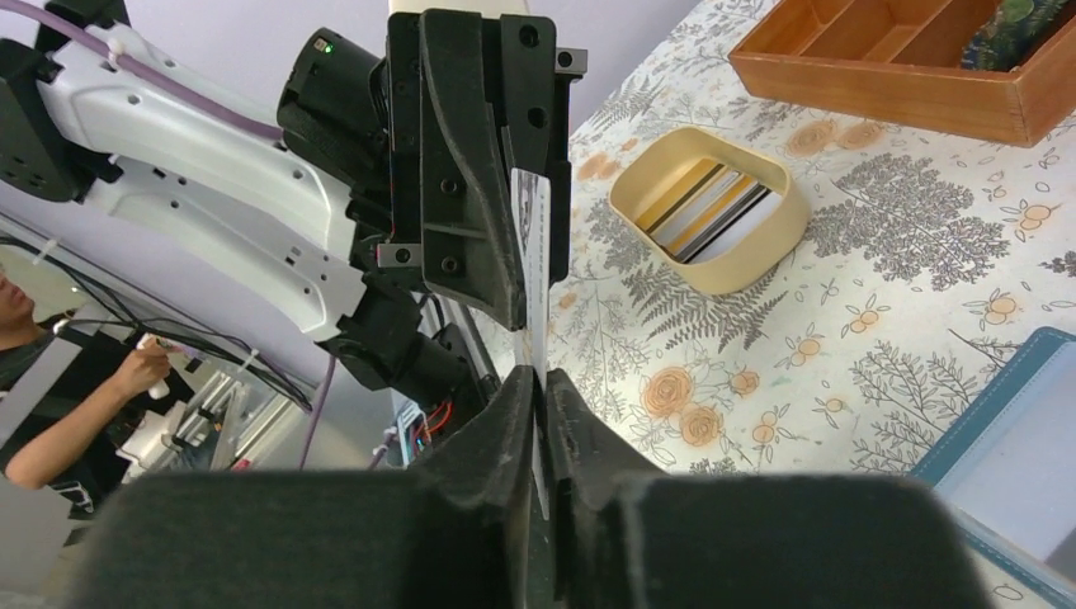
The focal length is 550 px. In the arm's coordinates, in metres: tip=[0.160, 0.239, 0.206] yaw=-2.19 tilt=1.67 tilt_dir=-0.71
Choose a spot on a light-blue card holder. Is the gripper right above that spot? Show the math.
Light-blue card holder: at (999, 463)
Where the gripper would land: (829, 594)
Offset right in the picture ≈ 0.087 m
Offset up in the picture ≈ 0.028 m
Picture right, in the arm's axes = (cos(yaw), sin(yaw)) = (cos(-2.19), sin(-2.19)) = (-0.580, -0.814)
Picture up, in the arm's axes = (-sin(yaw), cos(yaw)) = (0.814, -0.580)
Move = offset right × picture right + offset up × picture up = 0.087 × (-0.580, -0.814) + 0.028 × (0.814, -0.580) = (-0.028, -0.087) m
Goal = tip + move = (0.160, 0.239) + (-0.028, -0.087) = (0.132, 0.152) m
Length of the move = √((-0.028)² + (-0.087)²) = 0.091 m
Lined up (within 0.02 m)? 0.091 ≥ 0.02, so no
